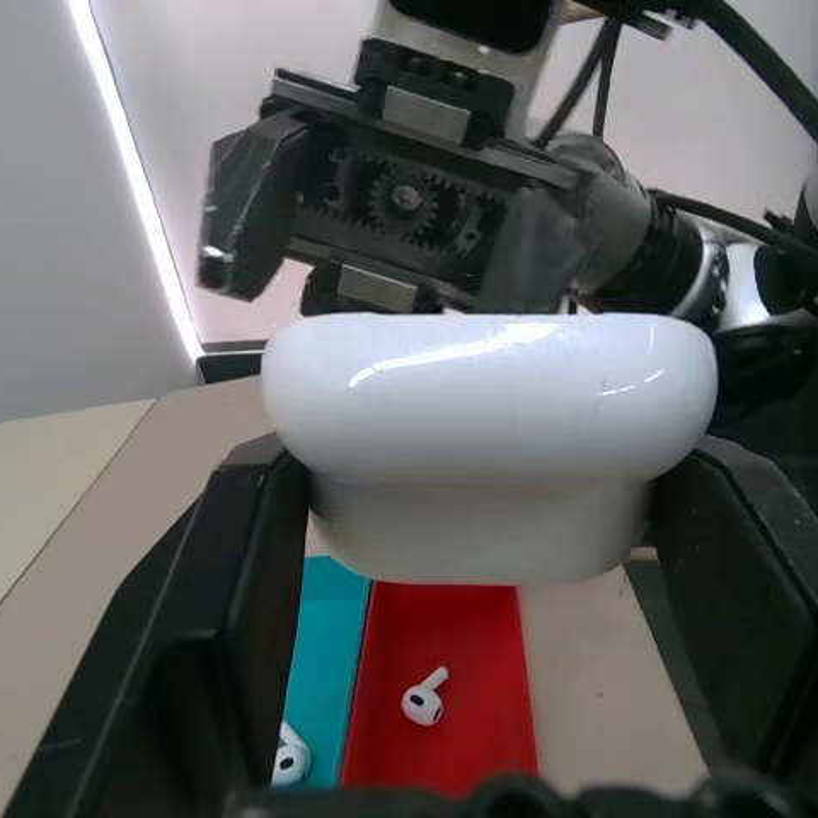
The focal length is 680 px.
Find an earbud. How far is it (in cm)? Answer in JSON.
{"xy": [421, 706], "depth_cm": 29.3}
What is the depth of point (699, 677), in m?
0.08
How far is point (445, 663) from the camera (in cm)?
31.8
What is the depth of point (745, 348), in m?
0.32
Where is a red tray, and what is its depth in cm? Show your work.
Pixel: (406, 759)
Endpoints: (356, 687), (527, 693)
Apparent span = sqrt((527 - 356)^2 + (693 - 687)^2) = 171 px
Real span: about 7.5 cm
Distance = focal length * real span / apparent span = 680 * 7.5 / 171 = 29.8 cm
